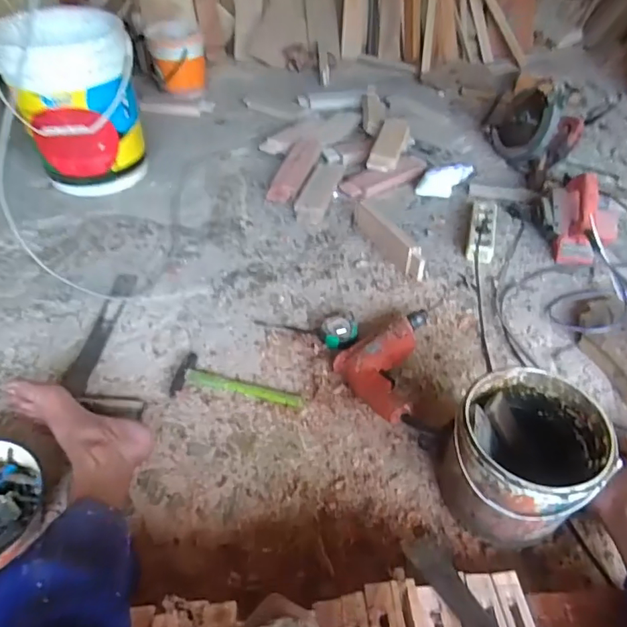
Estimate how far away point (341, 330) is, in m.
0.912
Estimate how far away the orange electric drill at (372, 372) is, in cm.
86.2
